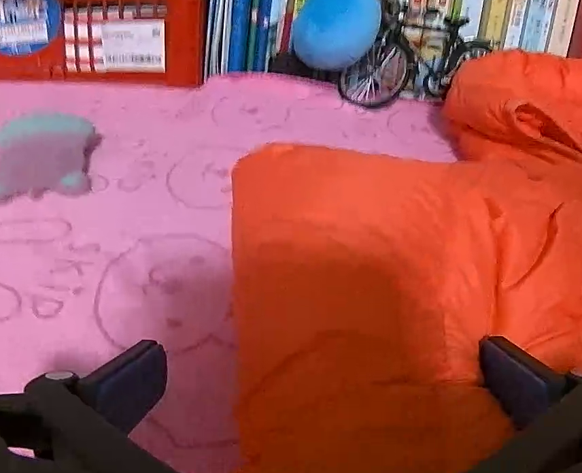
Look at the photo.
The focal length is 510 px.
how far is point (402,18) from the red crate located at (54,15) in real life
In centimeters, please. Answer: 30.7
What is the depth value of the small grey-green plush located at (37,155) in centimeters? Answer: 26.5
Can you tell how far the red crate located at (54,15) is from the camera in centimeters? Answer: 38.4
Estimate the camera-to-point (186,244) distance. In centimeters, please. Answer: 23.0
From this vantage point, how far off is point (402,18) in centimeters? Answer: 40.5
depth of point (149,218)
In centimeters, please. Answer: 24.5
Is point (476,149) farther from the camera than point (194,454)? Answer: yes
